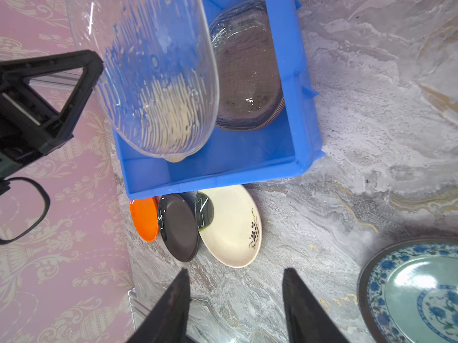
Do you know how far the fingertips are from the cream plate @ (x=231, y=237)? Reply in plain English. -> Right now, the cream plate @ (x=231, y=237) is 27 cm from the gripper tips.
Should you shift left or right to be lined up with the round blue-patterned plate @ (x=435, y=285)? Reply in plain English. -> Horizontally, the round blue-patterned plate @ (x=435, y=285) is offset from the gripper to the right.
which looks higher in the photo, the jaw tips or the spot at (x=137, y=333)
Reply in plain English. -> The jaw tips are higher in the photo.
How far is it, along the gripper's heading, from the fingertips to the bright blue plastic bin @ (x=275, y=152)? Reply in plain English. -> Measured along the approach axis, the fingertips are short of the bright blue plastic bin @ (x=275, y=152) by 19 cm.
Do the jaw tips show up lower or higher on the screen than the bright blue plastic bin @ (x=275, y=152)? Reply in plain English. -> In the picture, the jaw tips appear lower than the bright blue plastic bin @ (x=275, y=152).
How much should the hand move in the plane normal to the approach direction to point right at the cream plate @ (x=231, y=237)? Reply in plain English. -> The in-plane displacement from the gripper axis to the cream plate @ (x=231, y=237) amounts to 1 cm to the left and 17 cm down.
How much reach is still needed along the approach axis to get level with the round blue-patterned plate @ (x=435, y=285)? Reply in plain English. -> Only counting the approach direction, the round blue-patterned plate @ (x=435, y=285) is forward of the fingertip plane by 6 cm.
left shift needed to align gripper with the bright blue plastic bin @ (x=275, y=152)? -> No.
